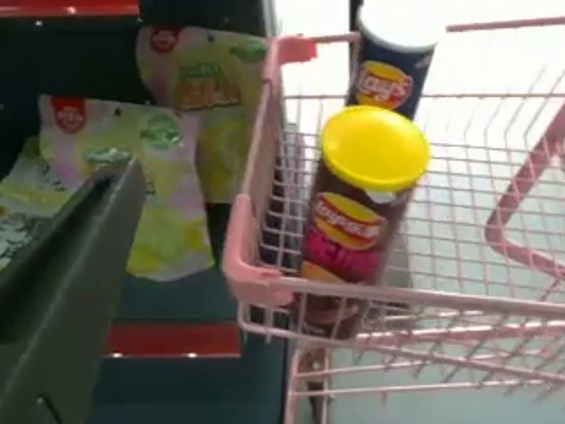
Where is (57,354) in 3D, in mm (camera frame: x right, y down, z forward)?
(-32, 20, 84)

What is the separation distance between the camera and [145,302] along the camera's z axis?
65.5 cm

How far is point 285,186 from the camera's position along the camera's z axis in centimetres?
60.8

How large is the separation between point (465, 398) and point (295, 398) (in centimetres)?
33.6

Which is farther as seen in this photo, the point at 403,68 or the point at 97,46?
the point at 97,46

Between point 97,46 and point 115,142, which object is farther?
point 97,46

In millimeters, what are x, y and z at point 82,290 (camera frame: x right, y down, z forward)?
(-31, 12, 93)

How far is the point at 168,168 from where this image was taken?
1.859ft

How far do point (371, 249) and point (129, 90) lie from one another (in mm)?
495

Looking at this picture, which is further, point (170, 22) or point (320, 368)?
point (320, 368)

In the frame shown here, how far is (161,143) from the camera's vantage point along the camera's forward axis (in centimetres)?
56.0

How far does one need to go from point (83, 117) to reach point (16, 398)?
55.0cm

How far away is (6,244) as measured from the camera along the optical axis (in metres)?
0.688

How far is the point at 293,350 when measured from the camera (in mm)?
1010

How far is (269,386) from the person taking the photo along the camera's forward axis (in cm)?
98.7

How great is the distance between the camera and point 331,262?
1.338 feet

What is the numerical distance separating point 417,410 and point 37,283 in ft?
3.538

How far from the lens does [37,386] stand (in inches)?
3.10

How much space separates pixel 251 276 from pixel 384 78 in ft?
0.638

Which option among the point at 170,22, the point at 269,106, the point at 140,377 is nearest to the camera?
the point at 269,106

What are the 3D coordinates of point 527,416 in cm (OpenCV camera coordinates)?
(44.7, 37.3, 104.4)

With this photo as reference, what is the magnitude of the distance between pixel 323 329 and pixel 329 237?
0.110 meters

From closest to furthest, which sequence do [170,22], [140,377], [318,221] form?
[318,221], [170,22], [140,377]
